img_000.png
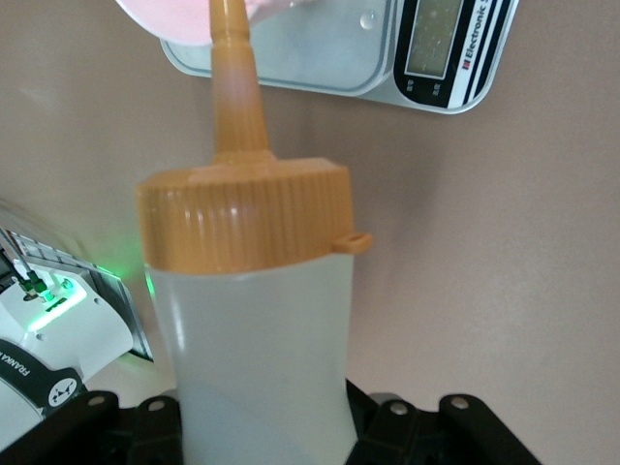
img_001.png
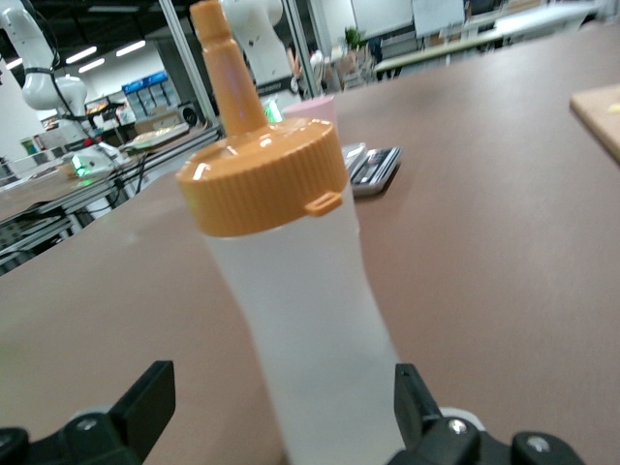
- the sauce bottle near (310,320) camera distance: 13 cm.
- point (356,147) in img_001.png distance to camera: 59 cm.
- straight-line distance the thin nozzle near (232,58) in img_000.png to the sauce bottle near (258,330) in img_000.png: 8 cm.
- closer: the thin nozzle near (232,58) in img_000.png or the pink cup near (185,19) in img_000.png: The thin nozzle.
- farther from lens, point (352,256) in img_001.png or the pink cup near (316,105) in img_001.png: The pink cup near (316,105) in img_001.png.
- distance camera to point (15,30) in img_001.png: 136 cm.
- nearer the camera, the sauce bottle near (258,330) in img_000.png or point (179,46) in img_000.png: The sauce bottle near (258,330) in img_000.png.
